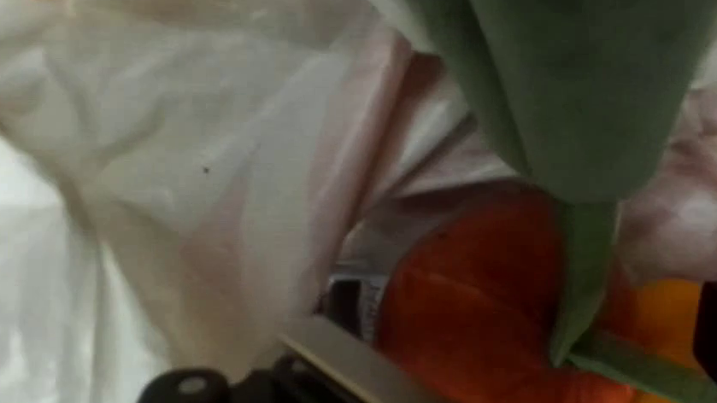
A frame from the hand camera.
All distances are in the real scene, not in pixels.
Input: What is the direct line distance between the point at x=530, y=90 and the point at x=428, y=148? Round it. Reply in plain English.
Output: Best guess: 6 cm.
Input: What depth does the camera see the point at x=583, y=344 at? Round it. Reply in plain English.
Output: The depth is 16 cm.
Input: How far does the camera sit from the point at x=530, y=90? Round it. Reply in plain English.
Output: 12 cm from the camera.
Input: distance camera the point at x=177, y=241
Round it. Reply in plain English.
Output: Close to 19 cm.
Input: Measure the straight-line distance from the point at x=583, y=344 to the point at x=343, y=231. Round it. Reply in plain English.
Output: Just about 7 cm.
Input: How far does the camera sit from the point at x=338, y=250? Round it. Reply in plain English.
Output: It's about 19 cm away.
